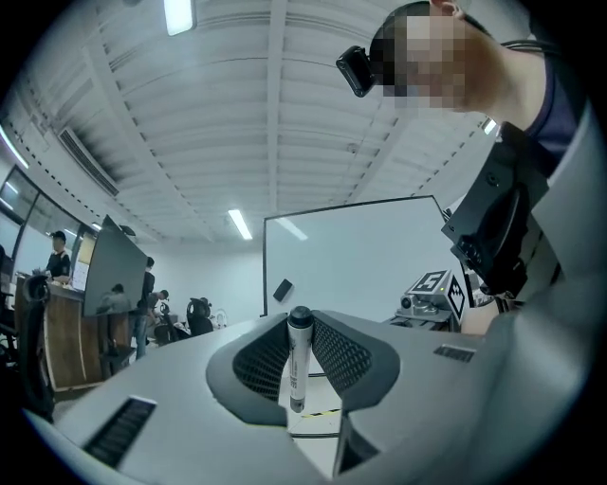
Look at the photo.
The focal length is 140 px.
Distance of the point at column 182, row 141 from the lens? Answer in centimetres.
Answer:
125.5 centimetres.
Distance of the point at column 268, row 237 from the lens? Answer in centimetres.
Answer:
84.5 centimetres.
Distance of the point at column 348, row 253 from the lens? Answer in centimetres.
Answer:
74.0 centimetres.
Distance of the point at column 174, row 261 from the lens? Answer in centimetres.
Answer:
324.5 centimetres.
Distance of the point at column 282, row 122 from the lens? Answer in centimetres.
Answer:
133.3 centimetres.
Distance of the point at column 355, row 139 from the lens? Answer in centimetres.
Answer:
158.8 centimetres.
